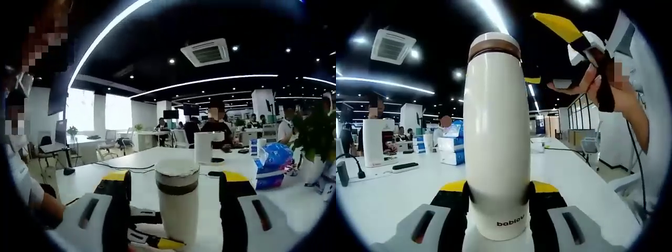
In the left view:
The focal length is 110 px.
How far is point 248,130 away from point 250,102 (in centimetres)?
358.4

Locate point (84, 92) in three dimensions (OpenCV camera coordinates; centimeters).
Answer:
(-388.6, -131.3, 353.2)

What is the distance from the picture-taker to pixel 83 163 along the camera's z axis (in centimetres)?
192.5

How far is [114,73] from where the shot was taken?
335.1 cm

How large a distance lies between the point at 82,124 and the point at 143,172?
15.123 ft

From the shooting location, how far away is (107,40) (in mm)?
1723

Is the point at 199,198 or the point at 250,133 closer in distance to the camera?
the point at 199,198

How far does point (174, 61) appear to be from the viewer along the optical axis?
3042mm

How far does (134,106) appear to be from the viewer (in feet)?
18.776

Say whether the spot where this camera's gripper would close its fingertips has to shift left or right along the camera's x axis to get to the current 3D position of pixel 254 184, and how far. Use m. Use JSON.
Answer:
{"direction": "right", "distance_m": 0.335}

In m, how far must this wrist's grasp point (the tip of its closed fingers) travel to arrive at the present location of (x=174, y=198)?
0.042

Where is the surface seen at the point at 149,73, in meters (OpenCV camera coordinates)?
(-0.875, -1.825, 3.779)

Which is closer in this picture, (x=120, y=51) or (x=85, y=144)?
(x=85, y=144)

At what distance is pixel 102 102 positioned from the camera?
4.404 metres

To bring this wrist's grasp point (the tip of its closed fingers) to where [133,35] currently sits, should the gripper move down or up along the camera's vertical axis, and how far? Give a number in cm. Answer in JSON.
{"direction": "up", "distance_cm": 203.1}

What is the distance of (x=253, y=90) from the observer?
475.4 cm

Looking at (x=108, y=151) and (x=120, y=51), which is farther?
(x=108, y=151)

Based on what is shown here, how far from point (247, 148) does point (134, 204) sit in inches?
41.28

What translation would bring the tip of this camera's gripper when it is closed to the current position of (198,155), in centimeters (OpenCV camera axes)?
(15.9, 16.6, 58.1)

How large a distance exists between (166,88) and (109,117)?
10.147ft

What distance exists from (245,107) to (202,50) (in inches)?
178.16

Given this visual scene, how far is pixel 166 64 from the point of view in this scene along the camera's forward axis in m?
3.236

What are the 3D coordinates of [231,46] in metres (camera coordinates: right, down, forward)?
(1.495, -1.971, 2.034)

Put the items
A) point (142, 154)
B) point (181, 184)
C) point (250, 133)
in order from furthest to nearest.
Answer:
point (250, 133) → point (142, 154) → point (181, 184)

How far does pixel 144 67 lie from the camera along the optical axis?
10.763 ft

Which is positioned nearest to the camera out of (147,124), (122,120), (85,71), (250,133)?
(250,133)

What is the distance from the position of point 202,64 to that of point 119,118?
4578 millimetres
